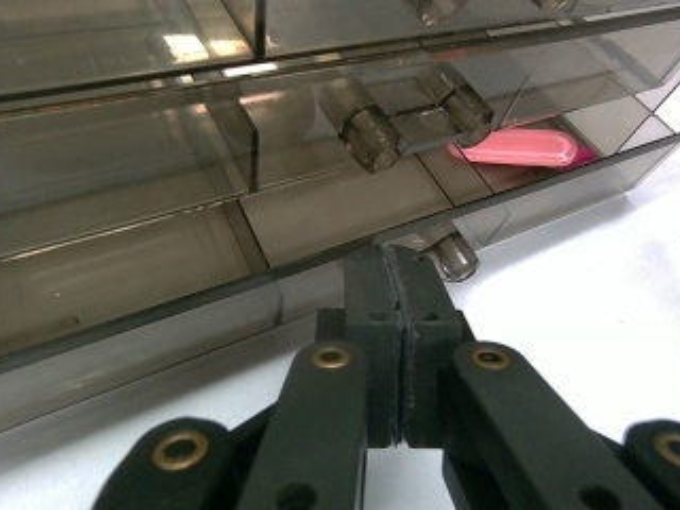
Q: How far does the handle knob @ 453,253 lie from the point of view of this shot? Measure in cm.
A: ~12.2 cm
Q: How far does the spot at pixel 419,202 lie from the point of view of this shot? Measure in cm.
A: ~15.9 cm
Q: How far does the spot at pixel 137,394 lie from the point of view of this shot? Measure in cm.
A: ~10.7 cm
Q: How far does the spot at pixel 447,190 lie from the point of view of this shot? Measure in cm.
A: ~16.5 cm
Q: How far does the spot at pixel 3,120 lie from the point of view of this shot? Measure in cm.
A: ~6.2 cm
